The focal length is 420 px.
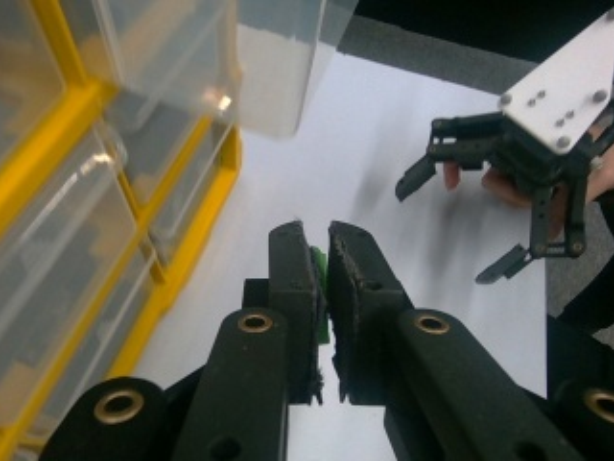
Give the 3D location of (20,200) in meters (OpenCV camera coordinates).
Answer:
(-0.097, -0.010, 0.134)

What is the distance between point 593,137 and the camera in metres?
0.277

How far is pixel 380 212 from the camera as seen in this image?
41.1 centimetres

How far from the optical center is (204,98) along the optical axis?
0.478 feet

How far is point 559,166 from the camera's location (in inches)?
11.81

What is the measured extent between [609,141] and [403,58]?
49.03 inches

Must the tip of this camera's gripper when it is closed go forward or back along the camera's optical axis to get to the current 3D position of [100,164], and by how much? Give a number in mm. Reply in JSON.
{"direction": "forward", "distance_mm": 51}

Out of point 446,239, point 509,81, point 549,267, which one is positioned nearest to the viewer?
point 446,239

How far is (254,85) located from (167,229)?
15.2 cm

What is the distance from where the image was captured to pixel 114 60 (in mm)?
139

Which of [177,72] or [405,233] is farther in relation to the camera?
[405,233]

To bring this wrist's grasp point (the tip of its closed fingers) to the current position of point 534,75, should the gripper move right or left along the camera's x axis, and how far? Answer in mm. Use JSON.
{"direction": "right", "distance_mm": 143}

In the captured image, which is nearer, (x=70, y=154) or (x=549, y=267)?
(x=70, y=154)

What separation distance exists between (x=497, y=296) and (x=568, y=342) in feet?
0.624

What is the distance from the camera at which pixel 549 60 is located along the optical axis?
27.1 centimetres

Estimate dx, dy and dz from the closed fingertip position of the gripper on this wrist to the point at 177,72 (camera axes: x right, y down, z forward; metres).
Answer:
(-0.046, -0.061, 0.024)

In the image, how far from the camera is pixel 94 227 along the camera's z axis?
188 mm

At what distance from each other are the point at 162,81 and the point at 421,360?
0.417ft

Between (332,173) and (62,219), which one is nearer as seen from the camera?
(62,219)

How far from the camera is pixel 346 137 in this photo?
1.474 feet

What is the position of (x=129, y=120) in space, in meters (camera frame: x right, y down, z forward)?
(-0.077, -0.048, 0.175)

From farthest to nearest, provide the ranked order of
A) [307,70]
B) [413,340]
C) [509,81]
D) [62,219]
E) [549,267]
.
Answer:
[509,81] > [549,267] > [62,219] > [307,70] > [413,340]

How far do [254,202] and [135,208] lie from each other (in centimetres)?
18.0

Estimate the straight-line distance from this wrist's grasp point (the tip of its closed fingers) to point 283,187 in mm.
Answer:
301

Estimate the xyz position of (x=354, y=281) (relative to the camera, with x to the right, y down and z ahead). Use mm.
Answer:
(9, 10, 84)

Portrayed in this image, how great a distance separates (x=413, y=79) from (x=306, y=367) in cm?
48.5

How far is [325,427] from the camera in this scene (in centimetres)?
31.1
